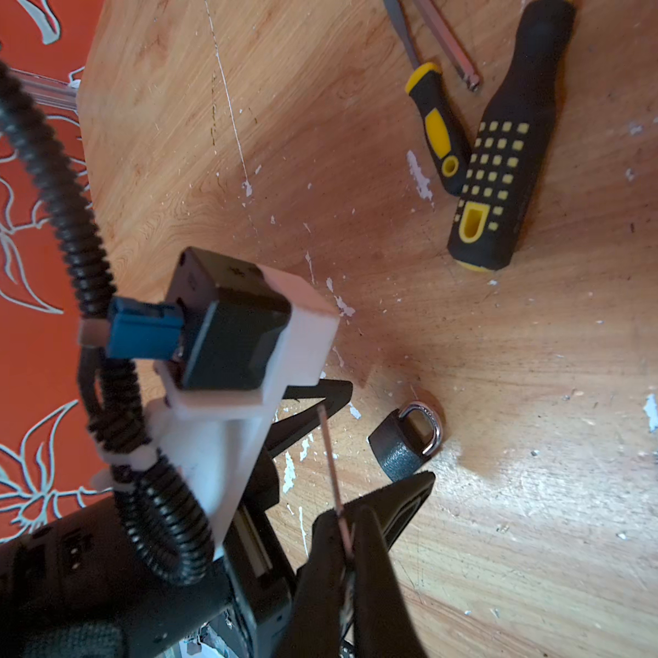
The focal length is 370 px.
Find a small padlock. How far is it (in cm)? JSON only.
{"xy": [402, 448], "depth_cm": 20.6}
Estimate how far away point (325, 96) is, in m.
0.237
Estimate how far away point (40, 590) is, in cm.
11.8
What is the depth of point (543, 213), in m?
0.153
